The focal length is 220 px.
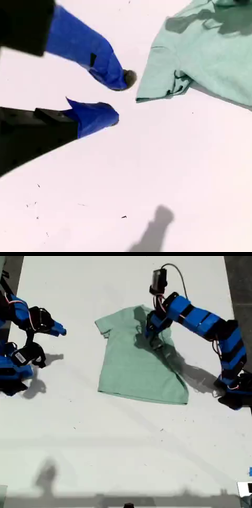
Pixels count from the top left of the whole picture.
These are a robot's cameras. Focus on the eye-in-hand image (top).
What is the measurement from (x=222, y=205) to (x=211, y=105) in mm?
88

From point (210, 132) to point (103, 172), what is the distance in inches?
4.38

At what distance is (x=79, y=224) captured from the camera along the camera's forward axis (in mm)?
214

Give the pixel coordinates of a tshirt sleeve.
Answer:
(164, 78)

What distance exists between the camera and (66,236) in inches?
8.55

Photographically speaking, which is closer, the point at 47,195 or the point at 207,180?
the point at 207,180

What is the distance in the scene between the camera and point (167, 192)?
179 millimetres

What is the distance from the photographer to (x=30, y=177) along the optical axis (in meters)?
0.290

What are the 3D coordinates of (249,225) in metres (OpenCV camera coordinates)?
(0.075, 0.067, 0.140)

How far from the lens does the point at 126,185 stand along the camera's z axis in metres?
0.203

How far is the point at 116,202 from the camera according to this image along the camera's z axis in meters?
0.202

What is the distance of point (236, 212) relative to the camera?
14.7cm

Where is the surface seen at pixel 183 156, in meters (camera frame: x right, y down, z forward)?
(0.047, 0.028, 0.186)

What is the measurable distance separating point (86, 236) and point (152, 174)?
8.2 cm

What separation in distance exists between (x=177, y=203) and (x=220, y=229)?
3.4 cm

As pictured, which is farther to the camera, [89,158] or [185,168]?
[89,158]

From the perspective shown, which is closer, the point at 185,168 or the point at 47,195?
the point at 185,168

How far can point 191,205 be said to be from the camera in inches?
6.47
